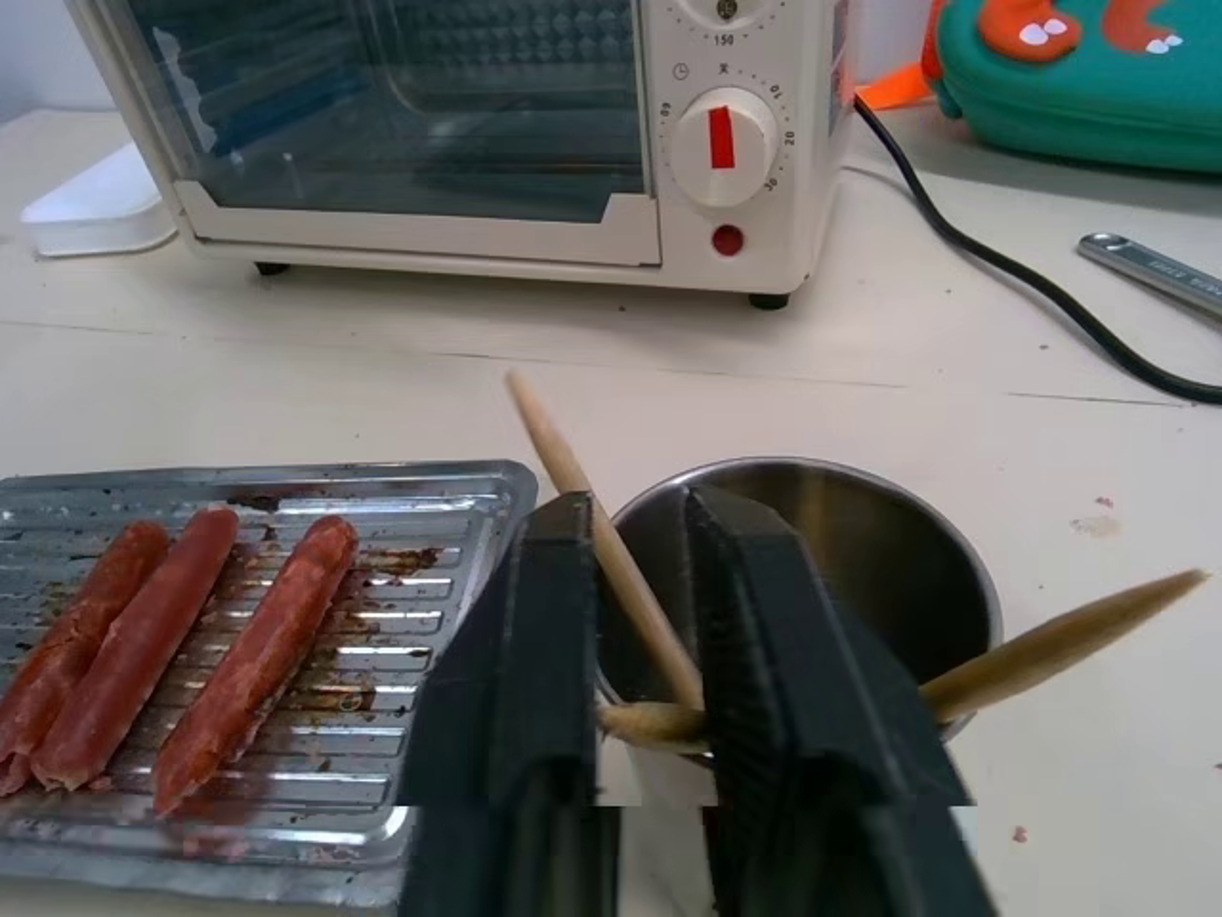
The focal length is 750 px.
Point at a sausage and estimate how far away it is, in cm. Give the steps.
Location: (104, 705)
Edges: (53, 788), (222, 509)
Apparent size = sqrt((222 - 53)^2 + (788 - 509)^2) = 326 px
Real size: about 9.5 cm
Distance from the camera = focal length * real size / apparent size = 750 * 9.5 / 326 = 21.9 cm
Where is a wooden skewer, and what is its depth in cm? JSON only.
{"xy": [631, 587], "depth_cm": 11.9}
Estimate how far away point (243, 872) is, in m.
0.179
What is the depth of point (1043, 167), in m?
0.433
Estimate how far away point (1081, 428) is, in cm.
26.7
